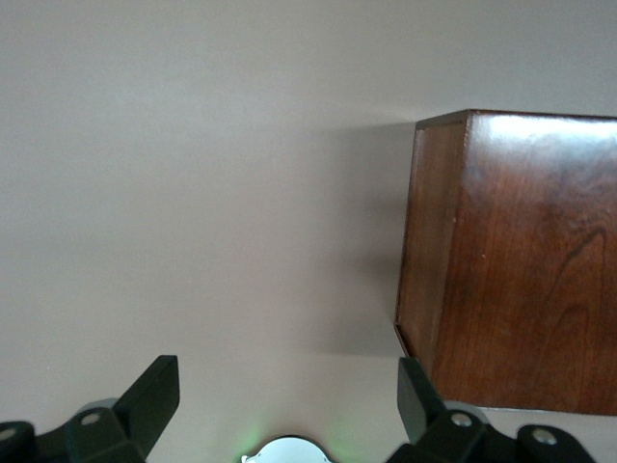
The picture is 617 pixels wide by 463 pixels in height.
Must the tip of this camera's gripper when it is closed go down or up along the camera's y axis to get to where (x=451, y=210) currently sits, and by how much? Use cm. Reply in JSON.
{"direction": "up", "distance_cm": 8.9}

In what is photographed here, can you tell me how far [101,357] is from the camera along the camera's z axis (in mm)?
679

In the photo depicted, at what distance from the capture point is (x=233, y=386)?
2.252ft

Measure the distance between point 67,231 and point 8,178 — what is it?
0.123 m

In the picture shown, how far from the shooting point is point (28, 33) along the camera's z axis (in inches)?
21.96

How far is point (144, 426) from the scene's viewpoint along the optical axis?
121 mm

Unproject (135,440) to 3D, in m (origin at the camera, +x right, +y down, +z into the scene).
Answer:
(-0.057, 0.066, 0.119)

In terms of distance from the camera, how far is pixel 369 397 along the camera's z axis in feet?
2.251

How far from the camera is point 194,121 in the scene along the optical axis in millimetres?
581

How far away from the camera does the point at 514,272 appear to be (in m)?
0.407

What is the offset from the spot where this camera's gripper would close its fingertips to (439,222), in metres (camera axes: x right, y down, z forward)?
(0.163, -0.078, 0.284)

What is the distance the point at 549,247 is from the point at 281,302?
0.408 m

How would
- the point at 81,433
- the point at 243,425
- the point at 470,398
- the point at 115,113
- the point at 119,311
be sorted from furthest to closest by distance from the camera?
the point at 243,425, the point at 119,311, the point at 115,113, the point at 470,398, the point at 81,433

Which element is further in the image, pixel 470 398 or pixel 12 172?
pixel 12 172

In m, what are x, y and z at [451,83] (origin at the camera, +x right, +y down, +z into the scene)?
(0.211, -0.230, 0.560)

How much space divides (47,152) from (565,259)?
74.6 centimetres

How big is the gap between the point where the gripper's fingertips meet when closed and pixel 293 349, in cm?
52.2

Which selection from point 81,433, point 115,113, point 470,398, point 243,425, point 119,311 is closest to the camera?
point 81,433

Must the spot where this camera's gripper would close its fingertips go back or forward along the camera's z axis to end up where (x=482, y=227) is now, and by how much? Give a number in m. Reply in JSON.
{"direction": "forward", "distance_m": 0.232}

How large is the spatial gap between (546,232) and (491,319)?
0.366 ft

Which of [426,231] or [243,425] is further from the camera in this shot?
[243,425]

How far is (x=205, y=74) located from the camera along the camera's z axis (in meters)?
0.565

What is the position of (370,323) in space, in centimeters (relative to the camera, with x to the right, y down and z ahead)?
(10.3, 15.3, 65.2)

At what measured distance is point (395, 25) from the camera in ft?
1.786

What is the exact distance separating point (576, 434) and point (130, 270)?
0.871 meters

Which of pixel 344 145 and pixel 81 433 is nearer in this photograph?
pixel 81 433

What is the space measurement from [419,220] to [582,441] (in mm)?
569
